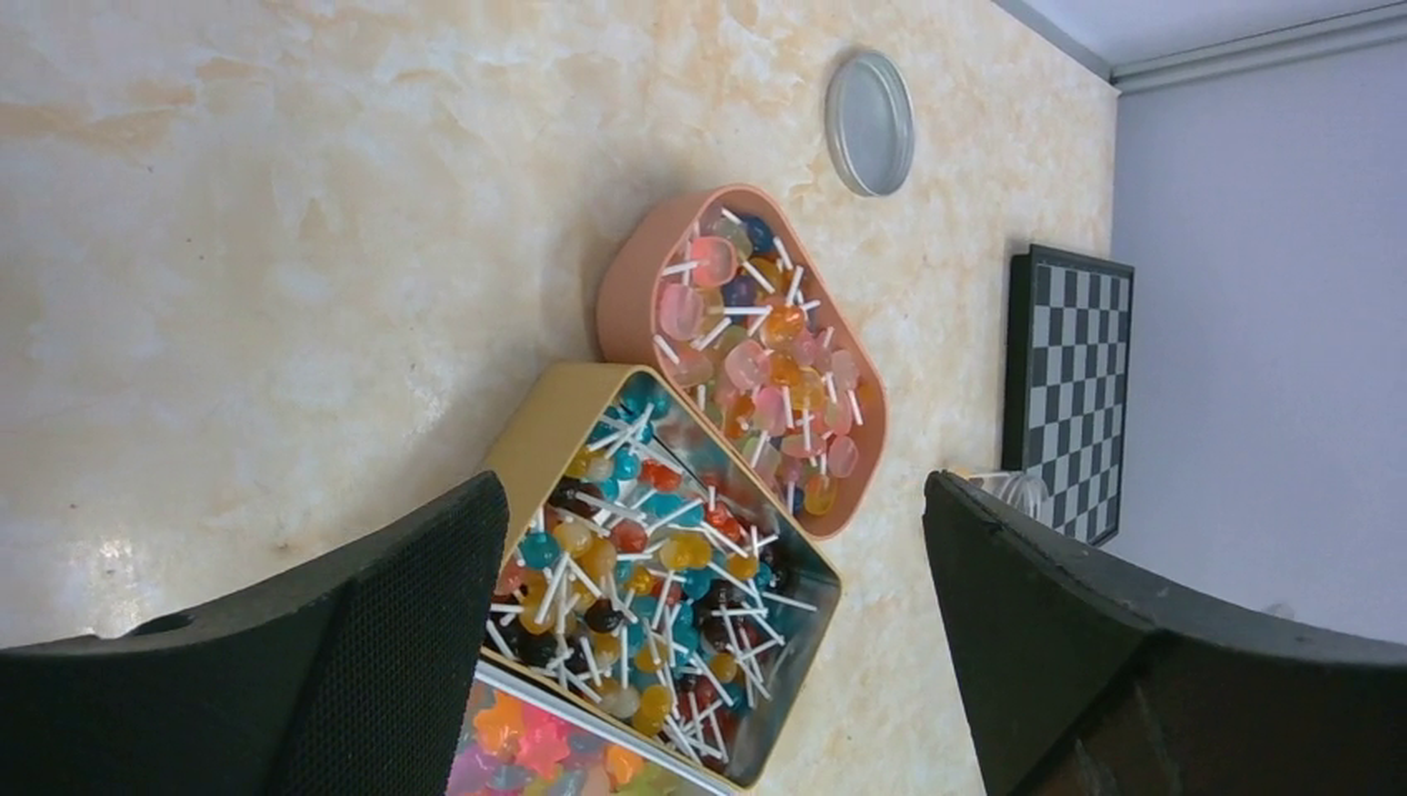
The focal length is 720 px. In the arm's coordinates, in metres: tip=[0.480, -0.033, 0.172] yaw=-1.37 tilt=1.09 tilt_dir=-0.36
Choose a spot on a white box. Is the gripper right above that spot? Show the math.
White box: pixel (550, 748)
Spot straight below the gripper: (411, 444)
Gap right in the image ≈ 0.048 m
Gap up in the image ≈ -0.123 m
Image right, in the arm's axes = (cos(yaw), sin(yaw)) = (cos(-1.37), sin(-1.37)) = (0.199, -0.980)
Image up, in the arm's axes = (-sin(yaw), cos(yaw)) = (0.980, 0.199)
Move = gap right × image right + gap up × image up = 0.048 × (0.199, -0.980) + (-0.123) × (0.980, 0.199) = (-0.111, -0.072) m
New position = tip + move = (0.480, -0.033) + (-0.111, -0.072) = (0.369, -0.105) m
Length of the move = √((-0.111)² + (-0.072)²) = 0.132 m
Lined up (within 0.02 m)? 0.132 ≥ 0.02, so no
